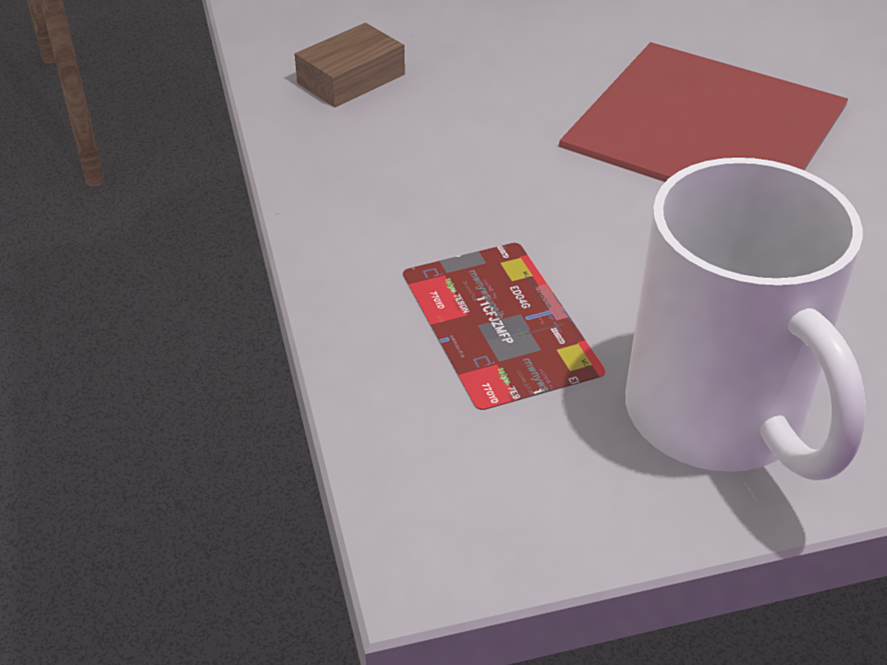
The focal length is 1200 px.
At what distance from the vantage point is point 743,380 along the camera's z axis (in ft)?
1.29

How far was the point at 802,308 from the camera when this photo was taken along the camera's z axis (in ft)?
1.23

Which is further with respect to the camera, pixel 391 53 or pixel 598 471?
pixel 391 53

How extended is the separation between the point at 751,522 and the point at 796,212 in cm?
10.8

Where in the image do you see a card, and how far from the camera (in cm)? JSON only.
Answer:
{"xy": [502, 325], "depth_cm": 48.0}

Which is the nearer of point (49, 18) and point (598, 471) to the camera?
point (598, 471)

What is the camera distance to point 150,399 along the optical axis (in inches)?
58.06

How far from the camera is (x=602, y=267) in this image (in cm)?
50.7

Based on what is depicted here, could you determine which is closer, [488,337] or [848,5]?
[488,337]

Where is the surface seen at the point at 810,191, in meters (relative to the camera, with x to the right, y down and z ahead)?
(0.125, -0.048, 0.407)

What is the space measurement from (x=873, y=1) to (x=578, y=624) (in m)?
0.44

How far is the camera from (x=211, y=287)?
162.6 cm

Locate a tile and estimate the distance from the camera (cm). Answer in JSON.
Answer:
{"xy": [700, 116], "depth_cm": 58.4}

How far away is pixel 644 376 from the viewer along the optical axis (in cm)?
42.3

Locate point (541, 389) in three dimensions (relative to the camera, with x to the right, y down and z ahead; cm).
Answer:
(3.7, 2.1, 45.4)

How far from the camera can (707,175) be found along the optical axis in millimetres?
413

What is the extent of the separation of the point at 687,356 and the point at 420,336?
0.12 m

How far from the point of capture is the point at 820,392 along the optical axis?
1.491ft

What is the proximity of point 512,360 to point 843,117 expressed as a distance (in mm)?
241
